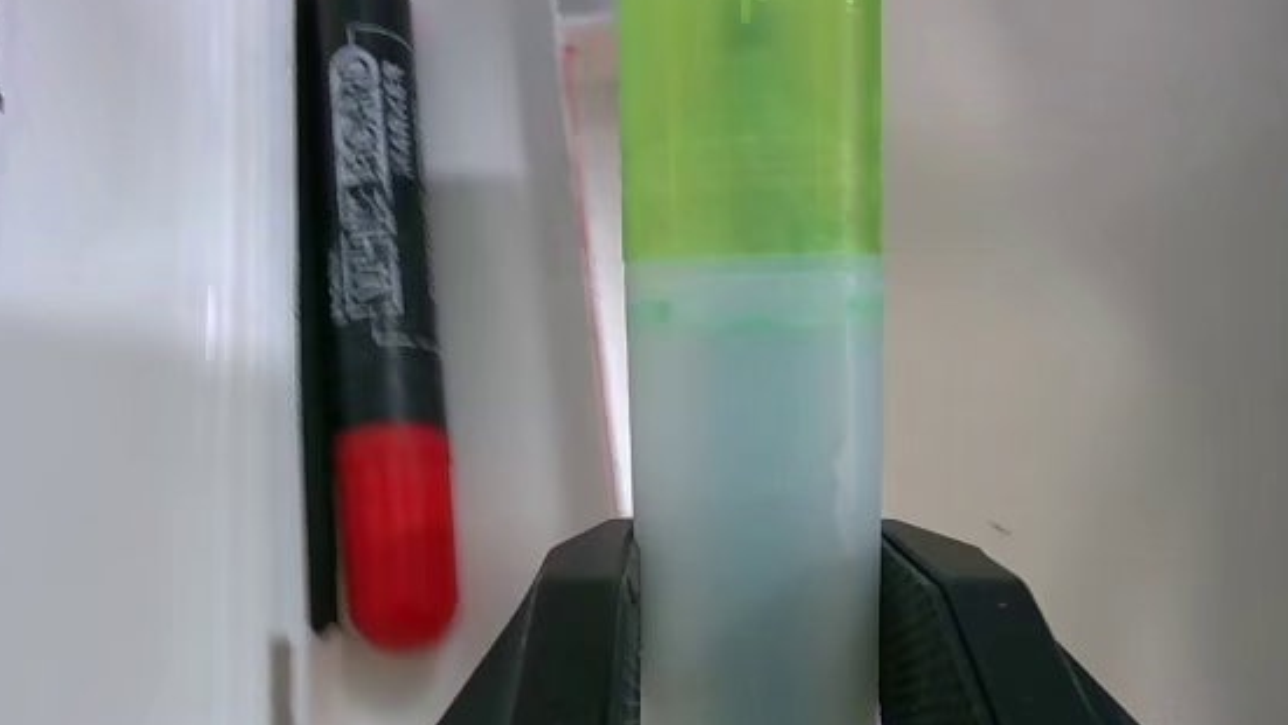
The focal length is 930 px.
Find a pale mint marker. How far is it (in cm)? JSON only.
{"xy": [746, 5], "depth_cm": 8.7}
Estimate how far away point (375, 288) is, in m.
0.14
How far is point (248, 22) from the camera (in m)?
0.16
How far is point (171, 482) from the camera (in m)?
0.12
